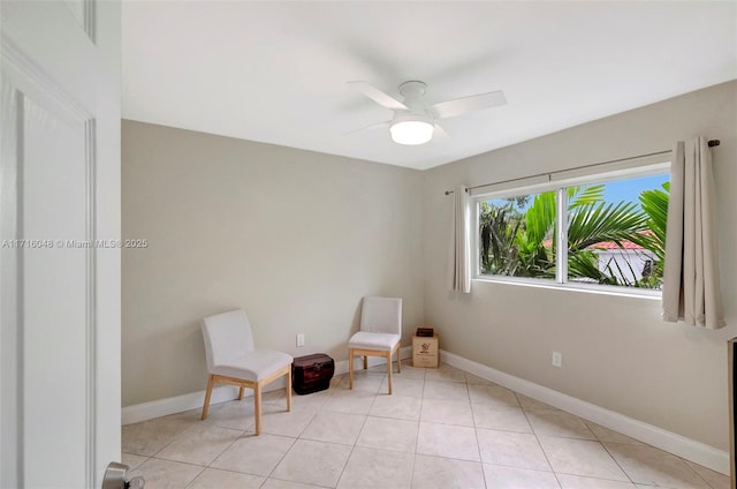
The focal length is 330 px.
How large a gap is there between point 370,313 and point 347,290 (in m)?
0.36

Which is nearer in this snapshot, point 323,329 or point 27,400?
point 27,400

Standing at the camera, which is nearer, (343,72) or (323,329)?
(343,72)

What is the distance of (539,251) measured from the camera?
10.4 ft

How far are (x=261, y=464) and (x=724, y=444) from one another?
9.29 ft

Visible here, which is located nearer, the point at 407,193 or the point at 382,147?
the point at 382,147

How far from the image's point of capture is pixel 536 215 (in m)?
3.20

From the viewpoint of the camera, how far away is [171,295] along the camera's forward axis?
8.84 ft

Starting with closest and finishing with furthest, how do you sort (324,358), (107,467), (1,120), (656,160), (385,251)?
(1,120) → (107,467) → (656,160) → (324,358) → (385,251)

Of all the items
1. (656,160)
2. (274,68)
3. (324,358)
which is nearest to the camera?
(274,68)

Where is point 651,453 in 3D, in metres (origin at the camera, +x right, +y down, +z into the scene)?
(1.87, 1.38, 2.18)

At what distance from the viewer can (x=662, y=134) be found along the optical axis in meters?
2.24

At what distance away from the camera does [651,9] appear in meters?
1.39

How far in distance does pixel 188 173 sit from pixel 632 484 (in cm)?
374

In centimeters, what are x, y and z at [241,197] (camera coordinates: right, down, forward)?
(-116, -43, 301)

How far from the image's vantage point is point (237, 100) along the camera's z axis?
223 centimetres

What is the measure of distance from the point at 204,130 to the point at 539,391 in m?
3.70

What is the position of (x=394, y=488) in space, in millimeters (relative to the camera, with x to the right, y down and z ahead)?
(147, 1379, 1862)

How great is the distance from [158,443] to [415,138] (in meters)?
2.69

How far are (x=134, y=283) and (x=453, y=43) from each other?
274cm

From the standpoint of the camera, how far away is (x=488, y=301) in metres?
3.41

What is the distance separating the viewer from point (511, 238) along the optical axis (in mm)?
3424

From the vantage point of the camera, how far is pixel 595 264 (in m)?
2.74
